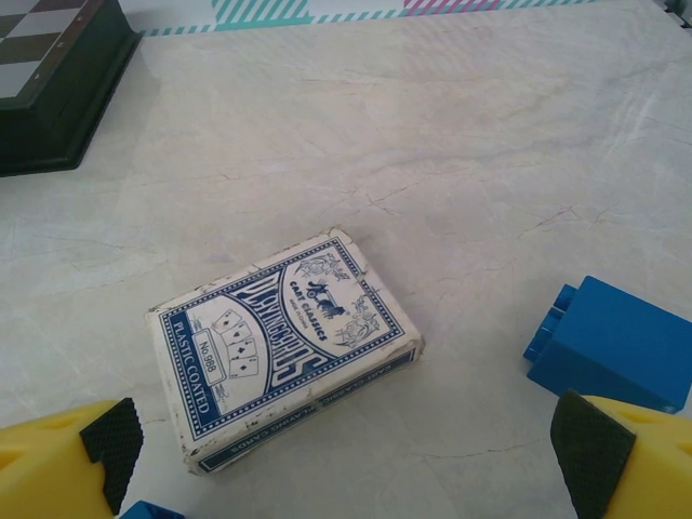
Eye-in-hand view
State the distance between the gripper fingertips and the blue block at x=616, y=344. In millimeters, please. 97 millimeters
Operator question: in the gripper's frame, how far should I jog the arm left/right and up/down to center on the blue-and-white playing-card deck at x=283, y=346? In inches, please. left by 0.9 inches, down by 0.9 inches
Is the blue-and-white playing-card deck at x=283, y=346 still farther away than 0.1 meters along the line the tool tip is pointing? nope
